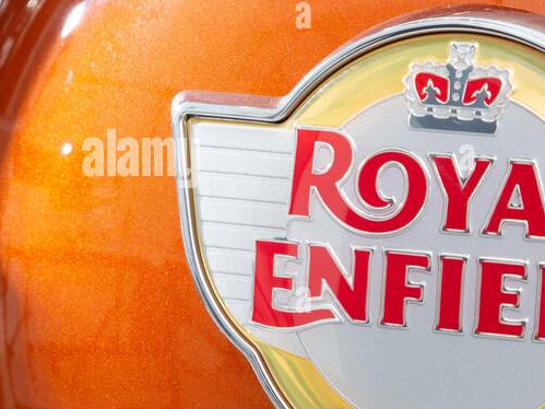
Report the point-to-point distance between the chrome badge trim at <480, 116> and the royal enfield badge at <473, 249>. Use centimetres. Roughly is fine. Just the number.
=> 3
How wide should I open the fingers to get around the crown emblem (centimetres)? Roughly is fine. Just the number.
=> 2
